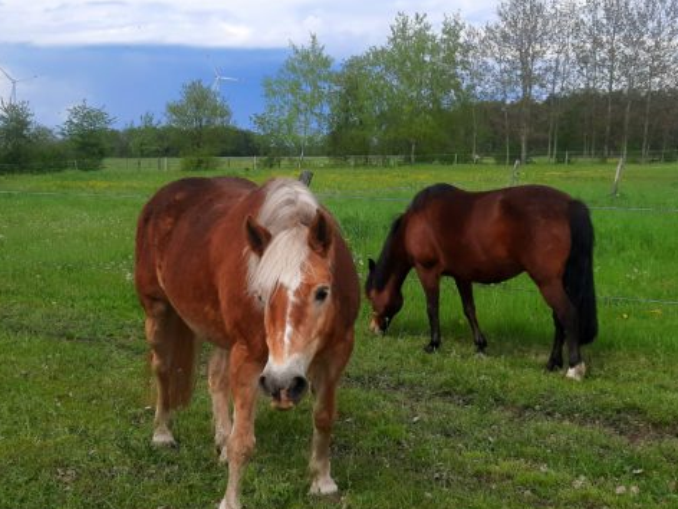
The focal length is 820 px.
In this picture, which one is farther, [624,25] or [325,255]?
[624,25]

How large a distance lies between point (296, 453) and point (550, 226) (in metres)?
4.46

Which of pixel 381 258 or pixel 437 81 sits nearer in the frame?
pixel 381 258

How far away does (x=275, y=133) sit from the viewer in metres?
67.0

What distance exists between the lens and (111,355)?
9298 millimetres

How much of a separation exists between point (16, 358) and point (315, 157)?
5731cm

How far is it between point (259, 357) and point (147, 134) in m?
68.5

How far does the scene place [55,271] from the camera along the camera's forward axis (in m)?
14.5

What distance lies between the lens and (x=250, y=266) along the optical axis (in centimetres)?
495

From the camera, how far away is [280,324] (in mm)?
4463

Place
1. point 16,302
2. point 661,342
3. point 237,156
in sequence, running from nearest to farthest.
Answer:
point 661,342, point 16,302, point 237,156

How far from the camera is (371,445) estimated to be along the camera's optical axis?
6535 mm

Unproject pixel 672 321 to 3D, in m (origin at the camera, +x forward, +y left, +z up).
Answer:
(10.04, -4.19, -0.84)

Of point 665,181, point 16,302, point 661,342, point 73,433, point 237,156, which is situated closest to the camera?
point 73,433

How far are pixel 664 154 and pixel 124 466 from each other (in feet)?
176

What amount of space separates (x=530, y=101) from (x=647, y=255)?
173 ft

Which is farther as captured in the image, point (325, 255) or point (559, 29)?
point (559, 29)

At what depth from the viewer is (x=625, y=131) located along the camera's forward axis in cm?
6052

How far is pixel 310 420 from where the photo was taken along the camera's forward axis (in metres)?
7.27

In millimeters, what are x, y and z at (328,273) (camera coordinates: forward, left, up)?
(4661, 55, -115)

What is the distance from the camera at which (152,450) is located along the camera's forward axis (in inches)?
251

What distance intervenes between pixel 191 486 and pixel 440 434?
87.6 inches

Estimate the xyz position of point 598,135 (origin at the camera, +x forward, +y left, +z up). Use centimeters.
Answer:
(6435, -2041, 924)
